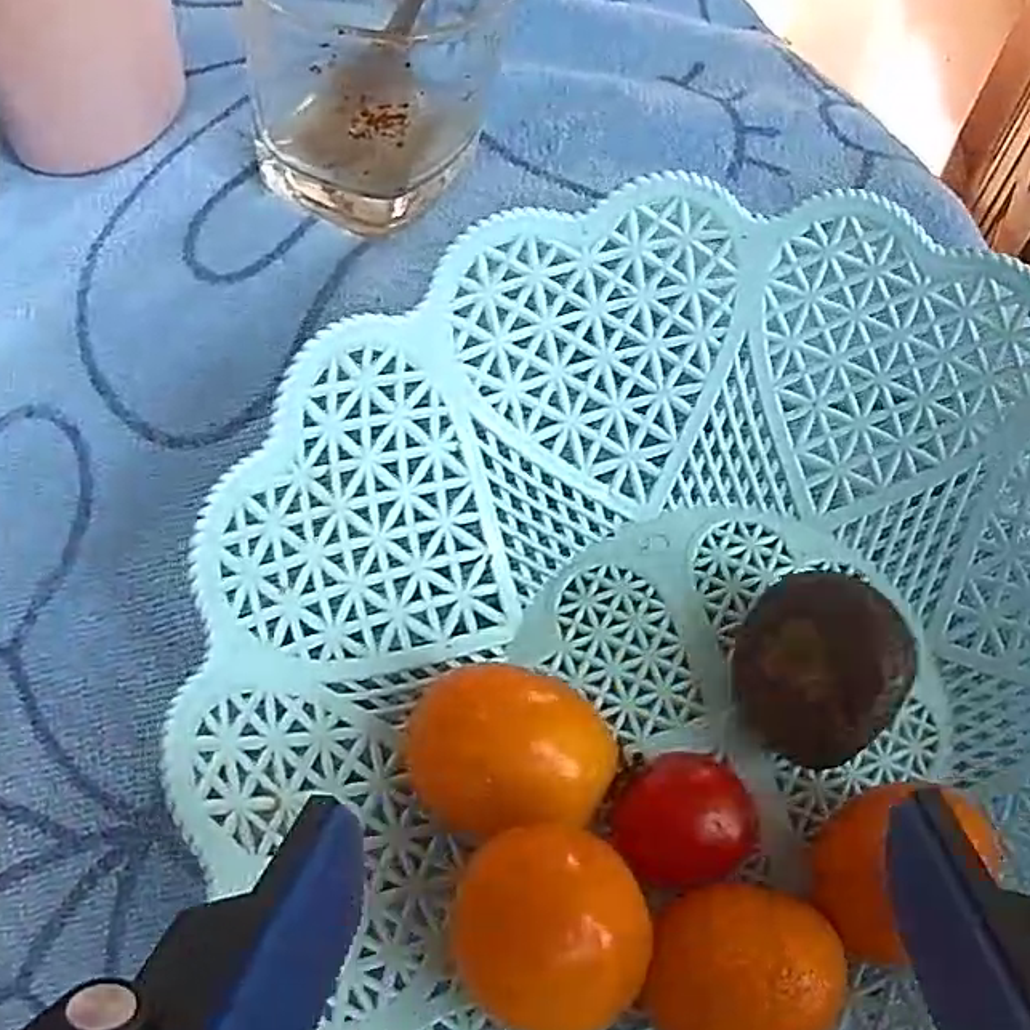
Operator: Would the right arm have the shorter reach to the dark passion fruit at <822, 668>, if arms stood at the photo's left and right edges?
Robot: Yes.
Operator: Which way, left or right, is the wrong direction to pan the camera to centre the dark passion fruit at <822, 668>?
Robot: Left.
